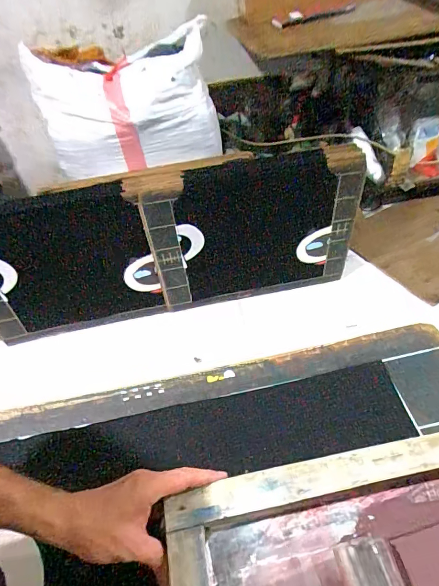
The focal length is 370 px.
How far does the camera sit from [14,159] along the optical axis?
198.1 cm

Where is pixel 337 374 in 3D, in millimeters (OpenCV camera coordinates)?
(171, 117, 535)

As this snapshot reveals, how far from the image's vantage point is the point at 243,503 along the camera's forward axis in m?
0.379

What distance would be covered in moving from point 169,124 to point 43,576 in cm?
124.6

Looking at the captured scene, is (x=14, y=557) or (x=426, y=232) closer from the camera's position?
(x=14, y=557)

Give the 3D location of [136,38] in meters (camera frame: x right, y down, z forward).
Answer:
(-0.354, -1.077, 1.565)

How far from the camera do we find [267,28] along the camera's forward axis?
1.426m

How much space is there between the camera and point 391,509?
0.402 m

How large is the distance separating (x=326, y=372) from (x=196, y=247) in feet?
3.217

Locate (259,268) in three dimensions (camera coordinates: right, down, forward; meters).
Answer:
(0.178, -0.108, 1.626)

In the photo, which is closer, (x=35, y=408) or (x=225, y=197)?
(x=35, y=408)

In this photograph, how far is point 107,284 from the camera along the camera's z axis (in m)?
1.550

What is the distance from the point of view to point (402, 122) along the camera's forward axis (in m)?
1.763

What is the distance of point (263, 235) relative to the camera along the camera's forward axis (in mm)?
1499

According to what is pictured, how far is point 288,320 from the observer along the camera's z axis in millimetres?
1834

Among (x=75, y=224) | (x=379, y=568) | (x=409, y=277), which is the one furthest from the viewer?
(x=409, y=277)

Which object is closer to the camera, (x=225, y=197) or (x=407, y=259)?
(x=225, y=197)

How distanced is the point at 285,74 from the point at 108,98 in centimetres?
73.9

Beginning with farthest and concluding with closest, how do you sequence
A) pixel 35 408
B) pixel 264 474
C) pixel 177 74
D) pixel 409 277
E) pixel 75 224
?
pixel 409 277 → pixel 75 224 → pixel 177 74 → pixel 35 408 → pixel 264 474

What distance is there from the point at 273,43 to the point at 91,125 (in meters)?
0.830

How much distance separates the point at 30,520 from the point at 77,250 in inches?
48.36

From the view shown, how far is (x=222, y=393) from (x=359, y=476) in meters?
0.209

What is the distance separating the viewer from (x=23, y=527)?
0.325 metres
